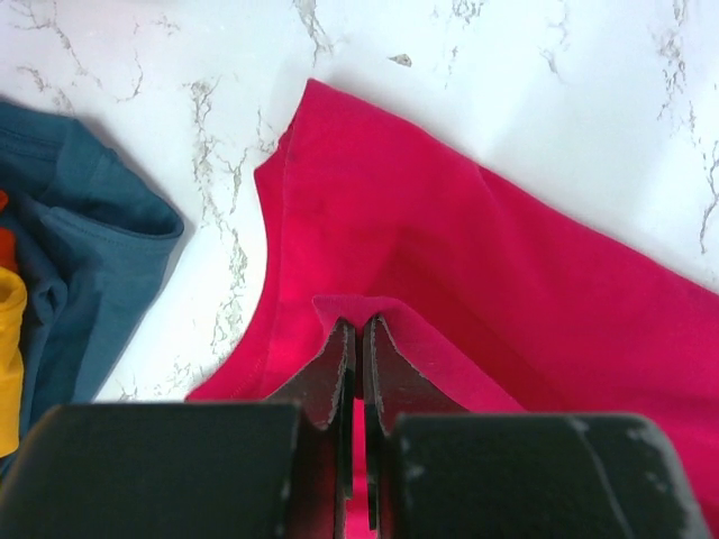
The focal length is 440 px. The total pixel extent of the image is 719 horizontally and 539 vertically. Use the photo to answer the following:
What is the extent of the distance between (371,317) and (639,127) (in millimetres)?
180

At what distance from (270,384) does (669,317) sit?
217mm

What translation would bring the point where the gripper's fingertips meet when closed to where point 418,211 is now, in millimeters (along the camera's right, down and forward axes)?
(29, -50, 82)

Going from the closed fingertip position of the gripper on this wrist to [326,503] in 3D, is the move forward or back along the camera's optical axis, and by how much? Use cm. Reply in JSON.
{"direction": "back", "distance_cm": 9.2}

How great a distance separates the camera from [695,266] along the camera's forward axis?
22.6 cm

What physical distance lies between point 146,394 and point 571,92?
0.30 metres

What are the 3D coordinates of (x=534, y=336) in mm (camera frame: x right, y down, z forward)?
(90, 35, 234)

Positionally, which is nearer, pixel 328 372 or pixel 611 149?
pixel 328 372

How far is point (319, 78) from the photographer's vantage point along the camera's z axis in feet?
0.77

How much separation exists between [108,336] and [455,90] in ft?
0.80

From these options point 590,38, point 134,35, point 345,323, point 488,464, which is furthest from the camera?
point 134,35

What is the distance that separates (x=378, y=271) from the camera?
0.781 ft

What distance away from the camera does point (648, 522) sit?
1.14 inches

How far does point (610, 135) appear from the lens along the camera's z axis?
222mm

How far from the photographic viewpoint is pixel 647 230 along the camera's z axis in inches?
8.91

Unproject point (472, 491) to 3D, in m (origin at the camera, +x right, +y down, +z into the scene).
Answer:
(0.007, 0.015, 0.030)

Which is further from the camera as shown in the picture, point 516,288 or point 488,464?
point 516,288

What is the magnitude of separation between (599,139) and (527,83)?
4.7 cm

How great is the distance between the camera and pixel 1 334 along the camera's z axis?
0.21m

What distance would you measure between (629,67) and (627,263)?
3.83 inches

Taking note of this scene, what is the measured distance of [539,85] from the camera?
0.22 metres

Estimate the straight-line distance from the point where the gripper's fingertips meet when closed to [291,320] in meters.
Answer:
0.11

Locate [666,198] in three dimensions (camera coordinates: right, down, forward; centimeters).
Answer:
(15.4, -3.7, 22.3)

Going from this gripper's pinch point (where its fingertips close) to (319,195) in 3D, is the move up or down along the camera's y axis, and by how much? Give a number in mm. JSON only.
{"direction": "up", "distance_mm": 58}

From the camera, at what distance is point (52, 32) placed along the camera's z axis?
24.9 centimetres

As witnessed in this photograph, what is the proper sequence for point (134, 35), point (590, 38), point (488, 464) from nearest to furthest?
point (488, 464) → point (590, 38) → point (134, 35)

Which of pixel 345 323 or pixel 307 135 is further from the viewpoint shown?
pixel 307 135
